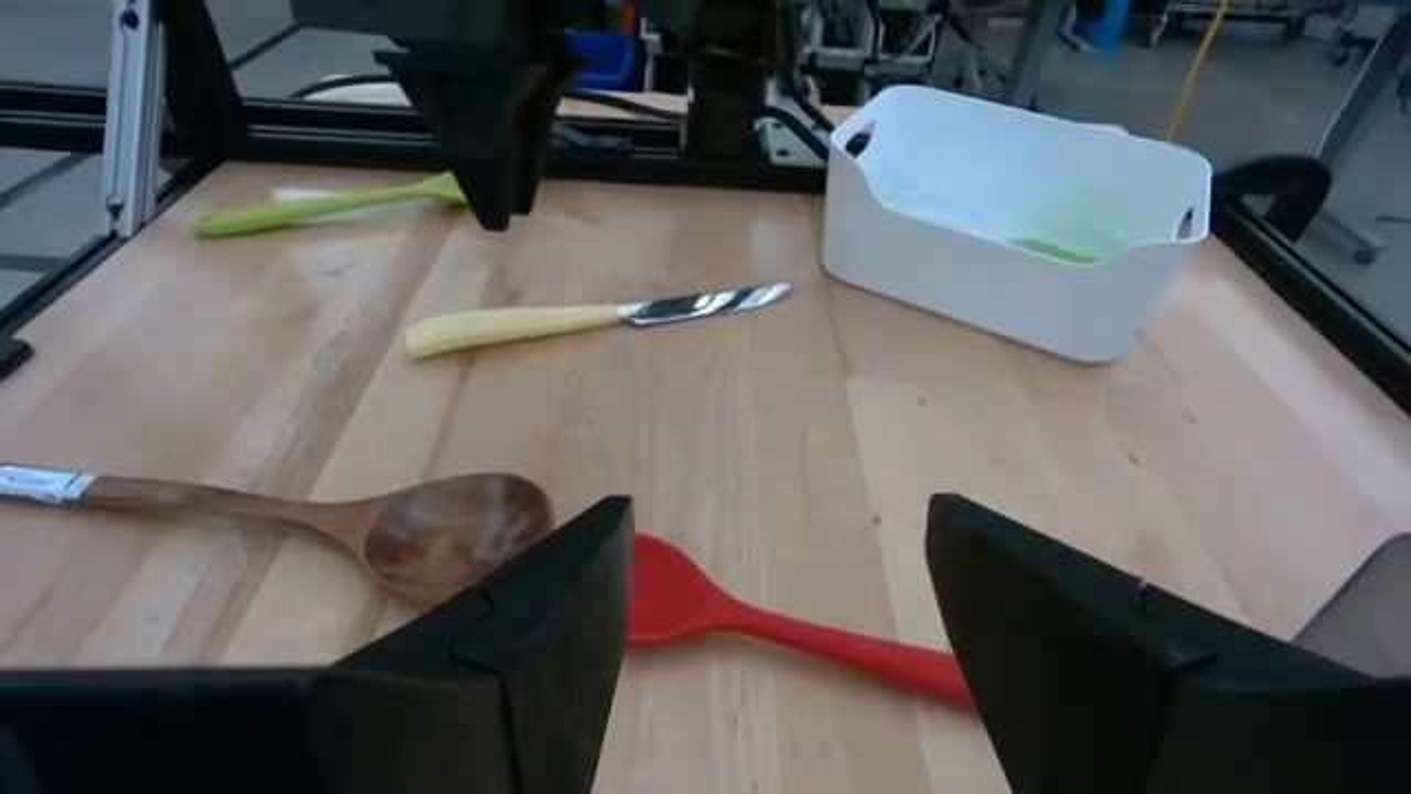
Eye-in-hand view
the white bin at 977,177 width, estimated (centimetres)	18.1
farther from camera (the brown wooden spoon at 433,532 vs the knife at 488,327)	knife
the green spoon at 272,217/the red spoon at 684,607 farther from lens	green spoon
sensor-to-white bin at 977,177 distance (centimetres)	48.0
